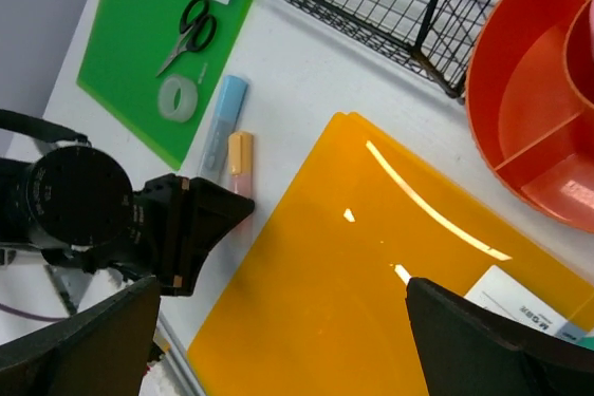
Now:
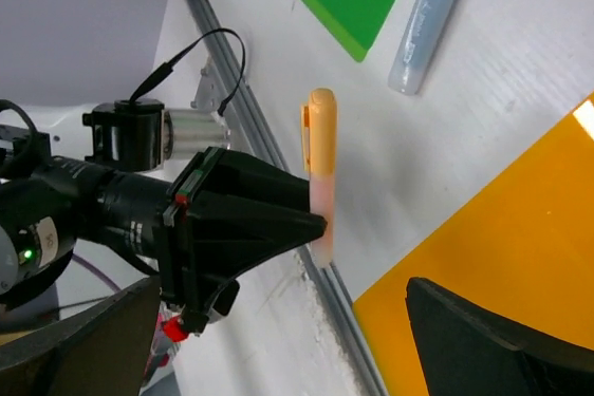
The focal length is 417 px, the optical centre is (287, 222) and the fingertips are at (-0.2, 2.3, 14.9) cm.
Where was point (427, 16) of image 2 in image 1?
[219, 140]
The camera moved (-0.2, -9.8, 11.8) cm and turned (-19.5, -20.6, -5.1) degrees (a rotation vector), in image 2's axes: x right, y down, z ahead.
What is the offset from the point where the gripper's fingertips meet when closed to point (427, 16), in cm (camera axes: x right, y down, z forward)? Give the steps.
Match in image 1: (219, 140)
Lens distortion: small
With the camera's turn undone = (219, 140) rotated by (19.5, 20.6, 5.1) degrees = (389, -28)
Disparity in y = -28 - 16 = -44 px
Pixels from centre = -28 - 222 = -250 px
Depth = (focal length · move down - pixels from centre · move ahead) / disparity = (417 · (-9.8) - (-250) · 11.8) / (-44) = (-4086.6 - (-2950)) / (-44) = -1136.6 / (-44) = 25.8 cm
Right of the camera ≈ 8.8 cm
Down from the camera ≈ -12.9 cm
From the fingertips = (right, down, depth) - fingertips = (8.8, -12.9, 25.8) - (-0.2, 2.3, 14.9) = (9.0, -15.2, 10.9) cm
Between the fingers? no
